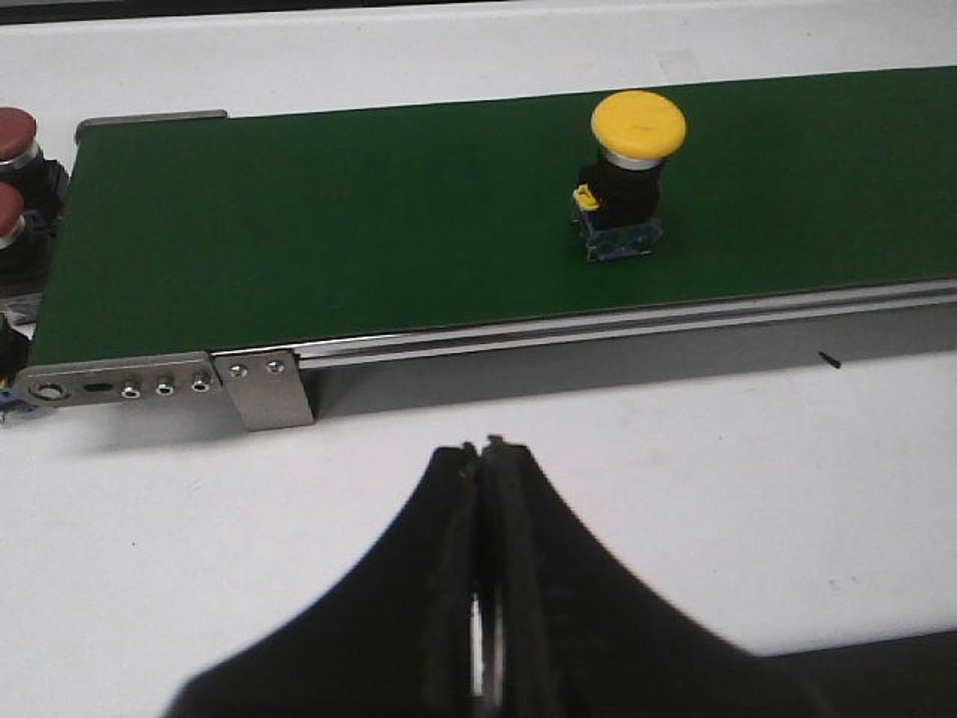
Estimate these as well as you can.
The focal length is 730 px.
- the yellow button at (636, 123) grip opening (cm): 3.8
- true distance the yellow button at (636, 123) to the green conveyor belt at (293, 228) (cm): 16.6
- which farther the yellow button at (636, 123) or the green conveyor belt: green conveyor belt
